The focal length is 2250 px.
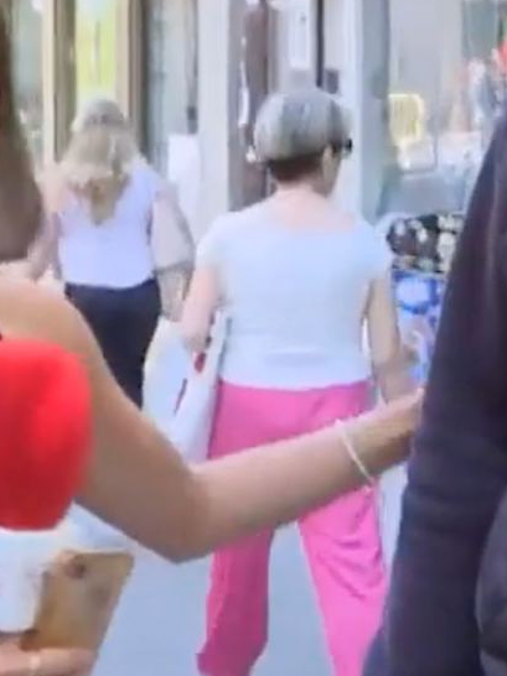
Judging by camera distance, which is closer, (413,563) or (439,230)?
(413,563)

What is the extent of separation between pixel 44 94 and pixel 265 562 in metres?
13.0

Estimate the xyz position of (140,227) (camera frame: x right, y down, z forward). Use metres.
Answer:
(-0.47, -0.46, 9.33)

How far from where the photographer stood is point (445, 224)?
393 inches

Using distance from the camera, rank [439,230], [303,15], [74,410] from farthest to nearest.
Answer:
1. [303,15]
2. [439,230]
3. [74,410]

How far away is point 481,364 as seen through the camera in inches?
86.1

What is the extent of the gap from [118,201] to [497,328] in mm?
7205

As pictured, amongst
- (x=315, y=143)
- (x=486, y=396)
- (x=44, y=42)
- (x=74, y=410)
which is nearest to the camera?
(x=74, y=410)

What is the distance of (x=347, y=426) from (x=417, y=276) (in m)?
7.33

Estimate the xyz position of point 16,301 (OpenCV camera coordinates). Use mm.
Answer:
(-229, -35, 2173)

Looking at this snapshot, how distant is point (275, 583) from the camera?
7979mm

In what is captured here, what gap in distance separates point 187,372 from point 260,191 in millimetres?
5236

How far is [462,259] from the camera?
2.21m

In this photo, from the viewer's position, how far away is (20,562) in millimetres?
1710

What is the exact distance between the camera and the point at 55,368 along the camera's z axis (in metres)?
1.77

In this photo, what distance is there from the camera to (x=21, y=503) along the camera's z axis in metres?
1.74

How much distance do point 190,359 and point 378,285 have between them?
83 cm

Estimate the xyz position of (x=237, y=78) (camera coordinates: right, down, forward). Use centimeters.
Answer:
(-9, -148, 1276)

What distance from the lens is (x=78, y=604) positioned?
177 centimetres

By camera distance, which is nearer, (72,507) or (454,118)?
(72,507)

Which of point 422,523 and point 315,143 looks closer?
point 422,523

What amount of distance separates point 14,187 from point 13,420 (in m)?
0.52

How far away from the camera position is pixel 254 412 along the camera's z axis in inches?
238
